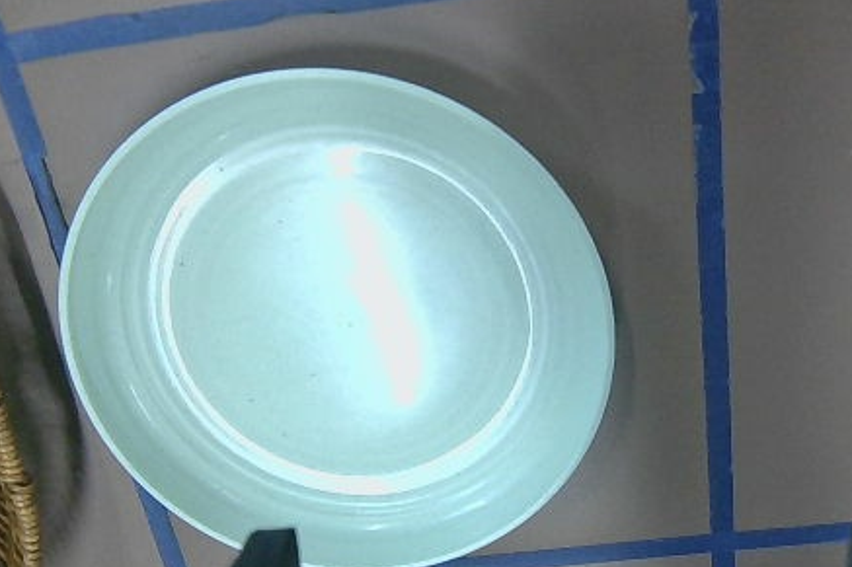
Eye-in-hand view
> Work out how far the gripper fingertips are from the plate at [338, 308]. Measure in cm. Digits only.
20.0
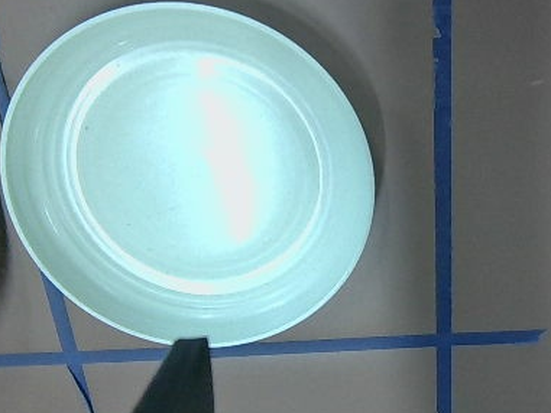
> Work out how far the gripper fingertips are from the plate at [187, 163]. Measure in cm. Digits only.
24.6
